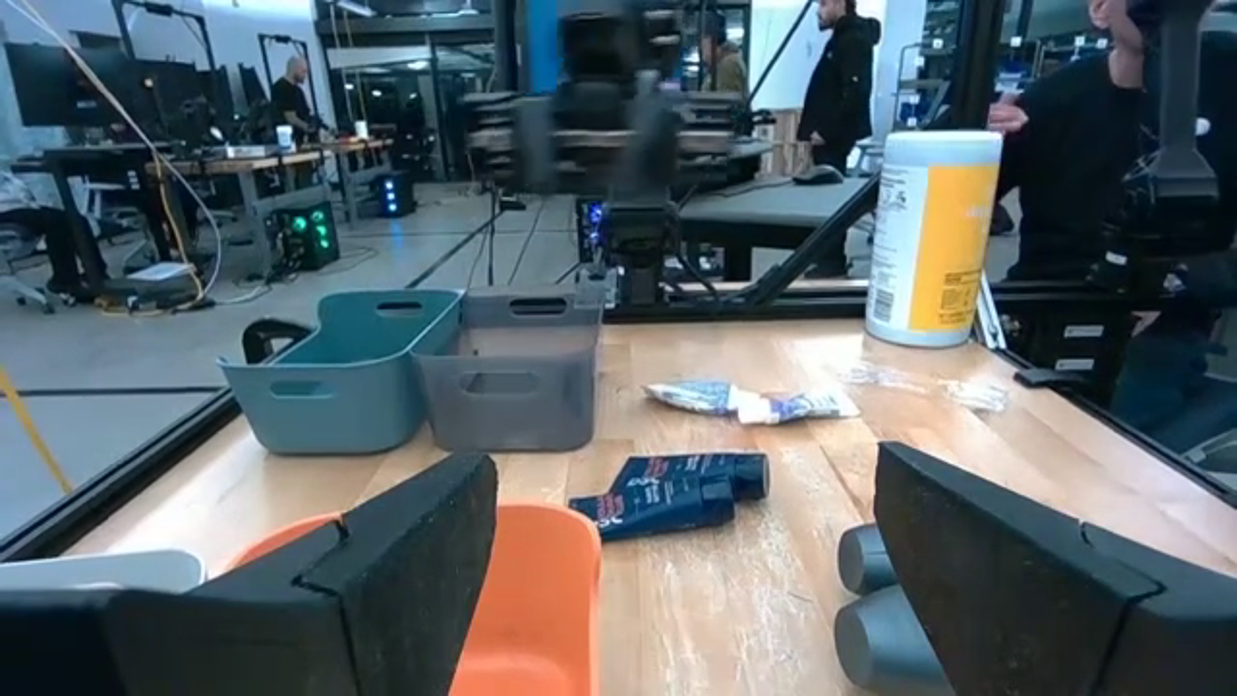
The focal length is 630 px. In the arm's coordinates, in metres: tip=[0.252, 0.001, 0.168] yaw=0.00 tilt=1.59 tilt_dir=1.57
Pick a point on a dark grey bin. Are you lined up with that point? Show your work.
Dark grey bin: at (513, 368)
Where the gripper would land if lowered vertically: below the picture
Gap right in the picture ≈ -0.094 m
Gap up in the picture ≈ 0.323 m
Picture right, in the arm's axes = (cos(yaw), sin(yaw)) = (cos(0.00), sin(0.00)) = (1.000, 0.000)
Picture up, in the arm's axes = (-sin(yaw), cos(yaw)) = (0.000, 1.000)
Move = gap right × picture right + gap up × picture up = -0.094 × (1.000, 0.000) + 0.323 × (0.000, 1.000) = (-0.094, 0.323) m
Goal = tip + move = (0.252, 0.001) + (-0.094, 0.323) = (0.158, 0.324) m
Distance to move = √((-0.094)² + 0.323²) = 0.336 m
Lined up (within 0.02 m)? 0.336 ≥ 0.02, so no
